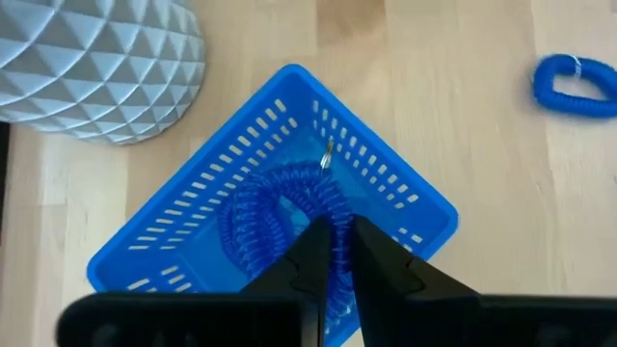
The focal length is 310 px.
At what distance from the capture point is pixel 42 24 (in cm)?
11.8

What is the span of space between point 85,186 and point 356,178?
0.641ft

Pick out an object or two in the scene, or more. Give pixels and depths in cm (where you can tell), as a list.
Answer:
- blue basket [405,183]: 14.6 cm
- blue coil ring [284,206]

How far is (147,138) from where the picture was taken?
0.22 meters

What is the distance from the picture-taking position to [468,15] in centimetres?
20.6

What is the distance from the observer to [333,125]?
0.544ft

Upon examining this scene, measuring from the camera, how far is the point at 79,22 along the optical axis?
0.420 feet

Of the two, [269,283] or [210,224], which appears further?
[210,224]

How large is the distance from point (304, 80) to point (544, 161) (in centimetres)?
15.5

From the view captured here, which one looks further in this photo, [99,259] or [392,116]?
[392,116]

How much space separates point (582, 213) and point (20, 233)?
1.235ft

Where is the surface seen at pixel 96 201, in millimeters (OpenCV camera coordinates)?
(-154, 18, 223)

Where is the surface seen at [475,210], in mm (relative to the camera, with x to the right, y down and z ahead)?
(100, 21, 189)

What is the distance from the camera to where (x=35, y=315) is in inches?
8.47

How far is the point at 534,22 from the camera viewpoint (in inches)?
7.88

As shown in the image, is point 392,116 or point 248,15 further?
point 248,15

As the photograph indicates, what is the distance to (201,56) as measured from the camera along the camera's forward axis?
21.5 centimetres

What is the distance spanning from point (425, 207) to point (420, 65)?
0.11 meters
